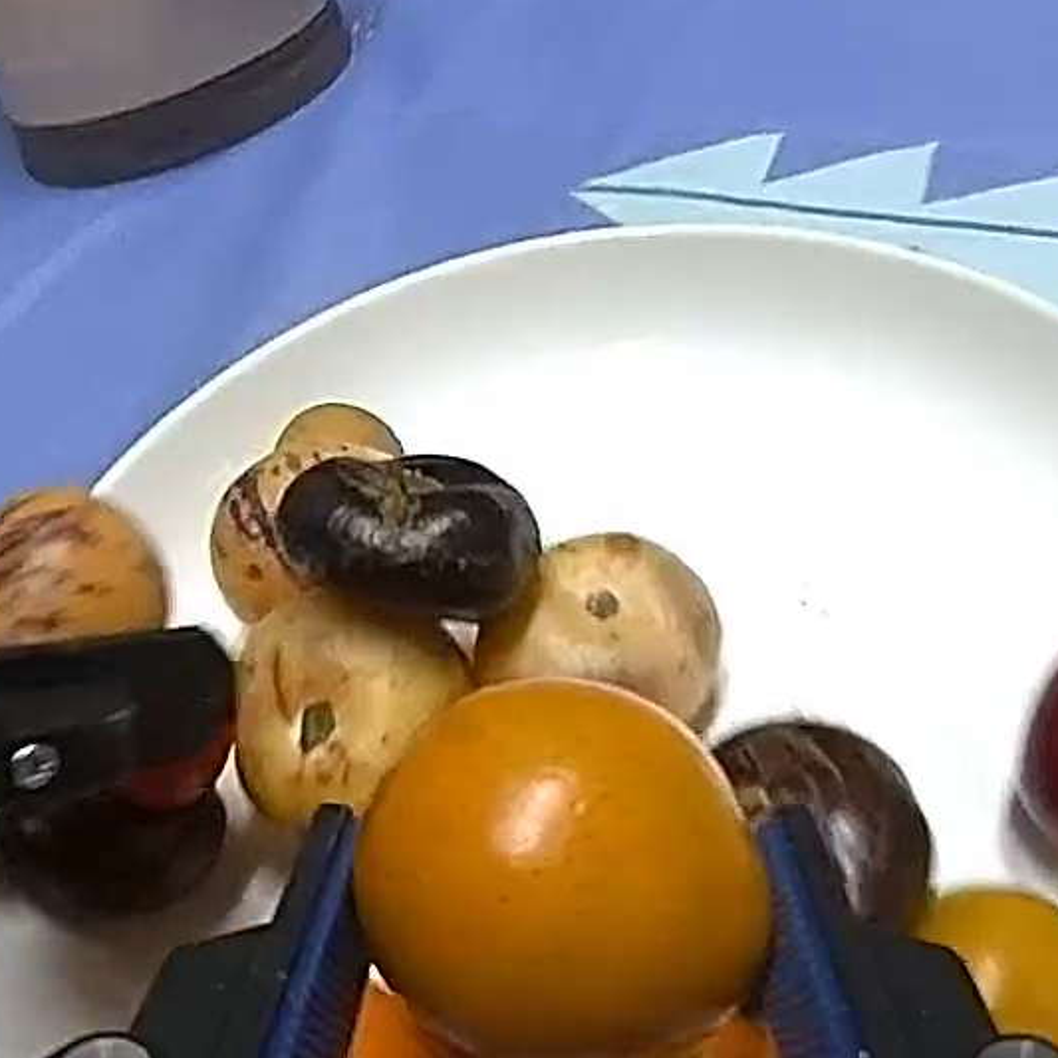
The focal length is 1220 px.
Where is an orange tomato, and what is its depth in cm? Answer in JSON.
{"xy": [558, 876], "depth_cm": 9.8}
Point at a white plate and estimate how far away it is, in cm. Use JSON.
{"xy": [912, 473], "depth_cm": 25.9}
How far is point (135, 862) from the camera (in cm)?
19.7
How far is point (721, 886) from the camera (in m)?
0.103
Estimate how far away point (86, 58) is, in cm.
42.7
